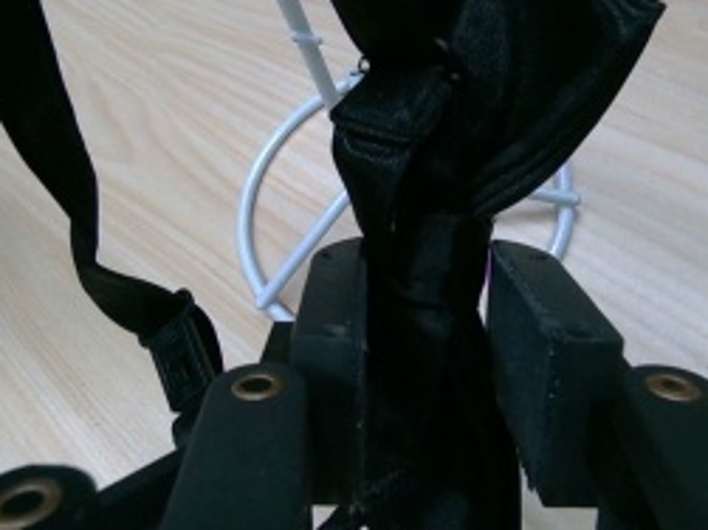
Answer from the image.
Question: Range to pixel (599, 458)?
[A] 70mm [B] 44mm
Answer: A

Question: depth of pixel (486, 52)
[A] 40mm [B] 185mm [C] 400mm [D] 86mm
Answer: D

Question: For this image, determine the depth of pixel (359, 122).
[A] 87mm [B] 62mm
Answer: A

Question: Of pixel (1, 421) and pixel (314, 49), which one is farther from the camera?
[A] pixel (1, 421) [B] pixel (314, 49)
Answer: A

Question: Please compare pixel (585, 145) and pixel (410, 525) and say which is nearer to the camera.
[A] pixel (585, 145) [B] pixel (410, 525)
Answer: B

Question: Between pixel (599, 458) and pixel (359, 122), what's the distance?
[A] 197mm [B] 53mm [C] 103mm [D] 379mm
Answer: B

